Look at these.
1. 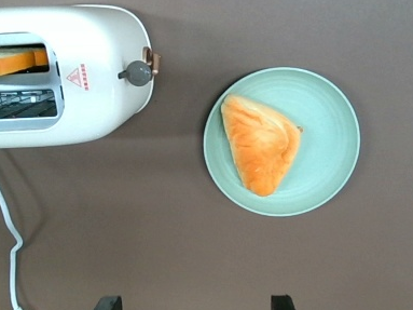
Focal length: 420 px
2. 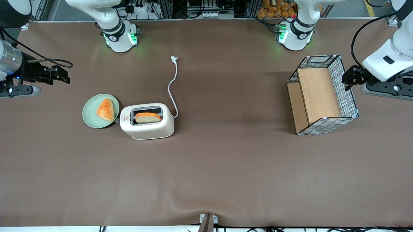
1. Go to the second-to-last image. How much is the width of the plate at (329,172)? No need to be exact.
Close to 8 inches.
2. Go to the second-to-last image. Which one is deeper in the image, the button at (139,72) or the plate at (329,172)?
The plate is the more distant one.
